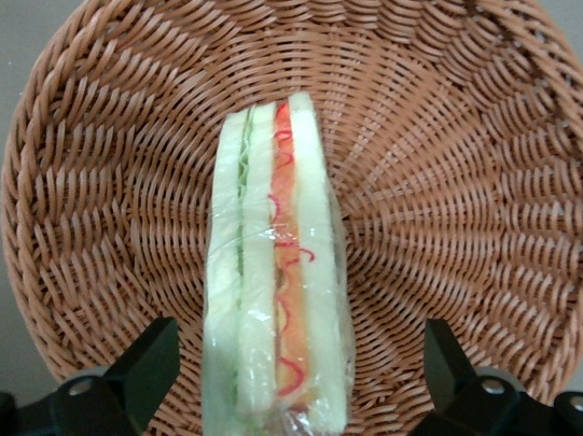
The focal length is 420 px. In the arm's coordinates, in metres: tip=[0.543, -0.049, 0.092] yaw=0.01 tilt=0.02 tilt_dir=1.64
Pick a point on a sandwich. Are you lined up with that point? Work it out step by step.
Sandwich: pixel (274, 272)
Going straight down, the gripper lands at: (304, 325)
Error right in the image ≈ -0.010 m
Error up in the image ≈ 0.023 m
Image right, in the arm's axes = (cos(yaw), sin(yaw)) = (cos(0.01), sin(0.01)) = (1.000, 0.010)
Image up, in the arm's axes = (-sin(yaw), cos(yaw)) = (-0.010, 1.000)
Move = error right * image right + error up * image up = -0.010 * (1.000, 0.010) + 0.023 * (-0.010, 1.000) = (-0.010, 0.023) m
Goal = tip + move = (0.543, -0.049) + (-0.010, 0.023) = (0.533, -0.026) m
Distance to move = sqrt((-0.010)^2 + 0.023^2) = 0.025 m
Lined up (within 0.02 m)? 0.025 >= 0.02, so no
